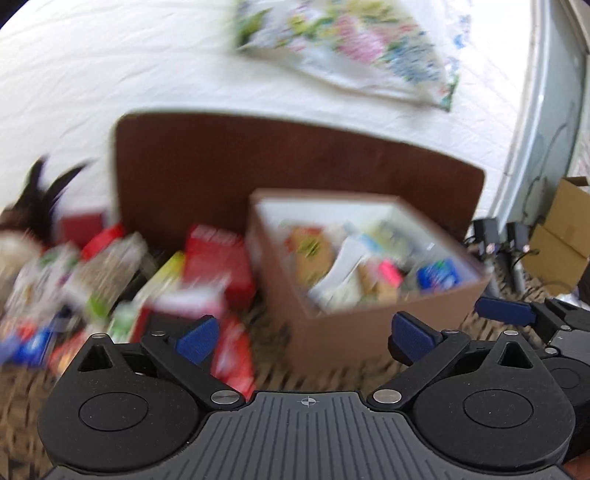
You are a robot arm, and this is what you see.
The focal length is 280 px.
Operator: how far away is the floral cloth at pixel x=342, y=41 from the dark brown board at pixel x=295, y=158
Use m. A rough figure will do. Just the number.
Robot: 0.22
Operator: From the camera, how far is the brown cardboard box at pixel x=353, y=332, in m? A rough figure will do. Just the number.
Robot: 0.27
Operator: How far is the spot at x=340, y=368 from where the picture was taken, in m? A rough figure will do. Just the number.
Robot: 0.32
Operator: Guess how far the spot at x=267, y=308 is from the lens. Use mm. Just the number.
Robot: 375
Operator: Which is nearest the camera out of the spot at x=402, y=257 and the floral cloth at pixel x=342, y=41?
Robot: floral cloth at pixel x=342, y=41
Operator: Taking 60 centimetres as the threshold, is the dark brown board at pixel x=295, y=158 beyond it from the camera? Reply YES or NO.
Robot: NO
